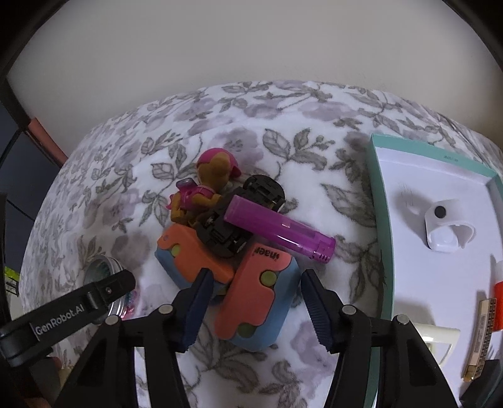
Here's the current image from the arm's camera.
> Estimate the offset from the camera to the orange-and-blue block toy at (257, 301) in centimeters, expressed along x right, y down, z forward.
(0.2, 5.0, 11.3)
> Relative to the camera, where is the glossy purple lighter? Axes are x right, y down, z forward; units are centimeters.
(-0.6, -0.5, 12.6)
